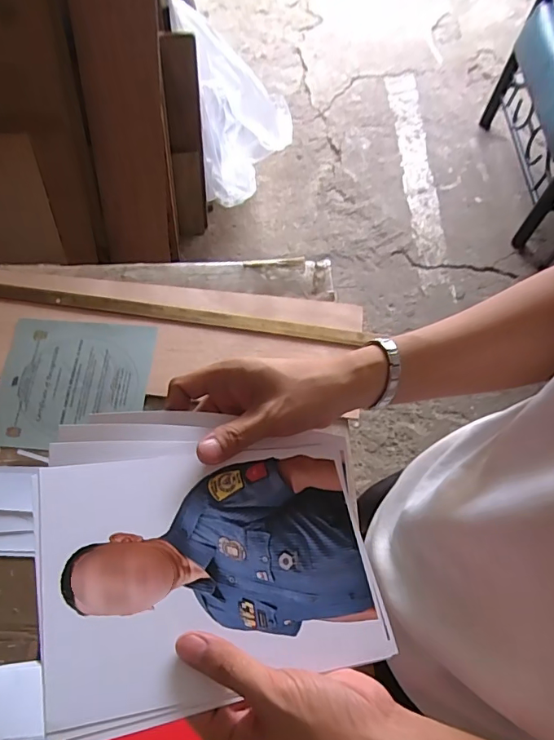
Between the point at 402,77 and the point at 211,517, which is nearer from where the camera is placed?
the point at 211,517

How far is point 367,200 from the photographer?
6.766 ft

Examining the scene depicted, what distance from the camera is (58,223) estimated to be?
1.365 m

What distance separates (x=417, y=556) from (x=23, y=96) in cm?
144.3

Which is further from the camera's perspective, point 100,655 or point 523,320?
point 523,320

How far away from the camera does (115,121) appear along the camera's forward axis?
4.653 feet

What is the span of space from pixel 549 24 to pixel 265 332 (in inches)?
69.60

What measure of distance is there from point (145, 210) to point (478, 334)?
1448 millimetres

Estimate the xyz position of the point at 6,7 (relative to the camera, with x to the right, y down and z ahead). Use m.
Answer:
(-0.600, -0.766, 1.101)

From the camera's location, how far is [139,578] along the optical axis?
25.1 centimetres

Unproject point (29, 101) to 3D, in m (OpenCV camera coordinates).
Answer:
(-0.649, -0.671, 1.271)

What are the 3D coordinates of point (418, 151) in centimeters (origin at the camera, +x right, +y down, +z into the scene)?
(55.4, -86.1, 224.6)

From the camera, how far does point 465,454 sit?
1.466 feet

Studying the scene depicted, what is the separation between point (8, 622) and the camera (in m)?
0.479

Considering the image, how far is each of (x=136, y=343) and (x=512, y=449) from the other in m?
0.523

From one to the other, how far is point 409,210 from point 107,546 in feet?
6.539

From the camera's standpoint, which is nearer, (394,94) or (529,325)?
(529,325)

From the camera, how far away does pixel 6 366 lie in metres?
0.666

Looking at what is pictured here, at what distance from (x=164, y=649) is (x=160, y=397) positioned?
17.84 inches

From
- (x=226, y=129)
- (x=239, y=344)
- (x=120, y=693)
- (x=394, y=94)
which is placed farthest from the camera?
(x=394, y=94)

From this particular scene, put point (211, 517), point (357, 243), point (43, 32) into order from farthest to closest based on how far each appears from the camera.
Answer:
1. point (357, 243)
2. point (43, 32)
3. point (211, 517)

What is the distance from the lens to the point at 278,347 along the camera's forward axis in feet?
2.345

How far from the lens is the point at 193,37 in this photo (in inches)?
57.88
